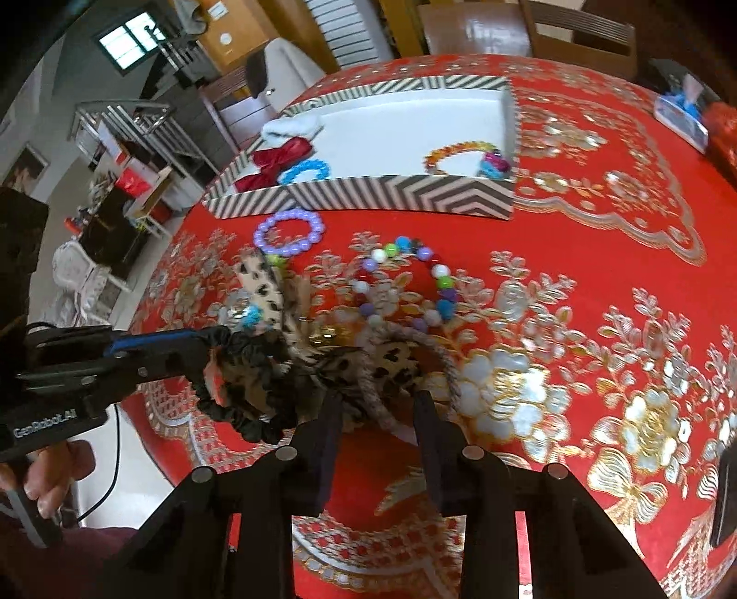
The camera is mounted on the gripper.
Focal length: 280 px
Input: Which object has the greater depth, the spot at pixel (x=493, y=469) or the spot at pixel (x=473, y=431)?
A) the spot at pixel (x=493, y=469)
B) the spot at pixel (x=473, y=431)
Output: B
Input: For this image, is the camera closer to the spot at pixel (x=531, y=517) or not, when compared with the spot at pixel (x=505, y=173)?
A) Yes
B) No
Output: A
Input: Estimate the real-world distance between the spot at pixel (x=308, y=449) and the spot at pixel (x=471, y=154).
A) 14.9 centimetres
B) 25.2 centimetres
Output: B
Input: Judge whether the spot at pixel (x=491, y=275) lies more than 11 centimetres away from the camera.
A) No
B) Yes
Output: B
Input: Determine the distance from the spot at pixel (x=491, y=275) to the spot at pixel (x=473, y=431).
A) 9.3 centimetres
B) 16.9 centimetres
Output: A
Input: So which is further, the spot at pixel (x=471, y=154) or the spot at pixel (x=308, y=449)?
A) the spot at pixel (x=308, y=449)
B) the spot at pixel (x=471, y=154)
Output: B
